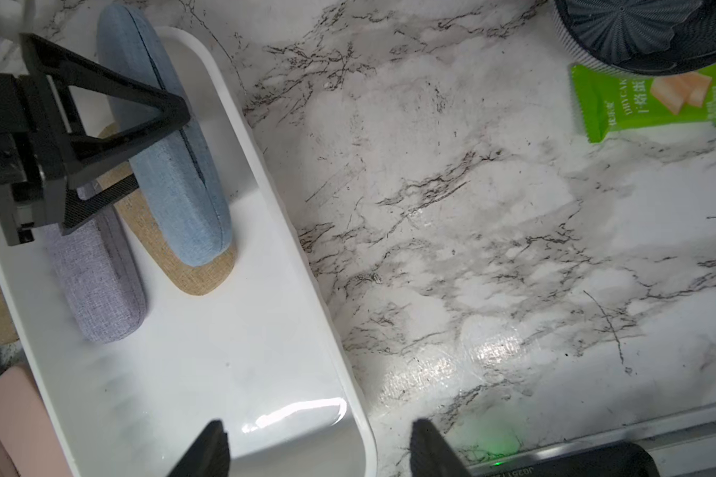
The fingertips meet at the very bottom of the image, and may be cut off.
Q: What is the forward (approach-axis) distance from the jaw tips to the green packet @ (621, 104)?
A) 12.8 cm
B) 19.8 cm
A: B) 19.8 cm
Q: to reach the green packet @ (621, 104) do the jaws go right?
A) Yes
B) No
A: A) Yes
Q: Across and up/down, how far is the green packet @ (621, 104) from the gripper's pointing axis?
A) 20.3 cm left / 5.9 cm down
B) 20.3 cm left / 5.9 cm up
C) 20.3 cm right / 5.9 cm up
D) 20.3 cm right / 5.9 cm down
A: C) 20.3 cm right / 5.9 cm up
